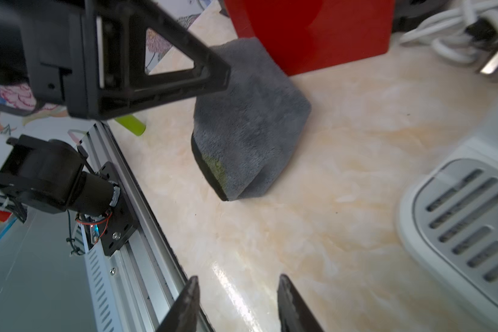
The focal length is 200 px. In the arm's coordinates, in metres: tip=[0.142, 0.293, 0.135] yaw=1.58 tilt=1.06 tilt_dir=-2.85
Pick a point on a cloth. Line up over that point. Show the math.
Cloth: pixel (250, 122)
Where the gripper would land: (297, 296)
Offset right in the picture: about -0.009 m
Offset up in the picture: about 0.139 m
Picture right, in the arm's axes = (cos(yaw), sin(yaw)) = (cos(1.58), sin(1.58)) = (-0.009, 1.000)
Picture up, in the arm's axes = (-sin(yaw), cos(yaw)) = (-1.000, -0.009)
Move = offset right * picture right + offset up * picture up = -0.009 * (-0.009, 1.000) + 0.139 * (-1.000, -0.009) = (-0.139, -0.010) m
Goal = tip + move = (0.142, 0.293) + (-0.139, -0.010) = (0.003, 0.283) m
Distance to move = sqrt((-0.139)^2 + (-0.010)^2) = 0.139 m
Lined up to begin with (within 0.02 m)? 0.139 >= 0.02, so no
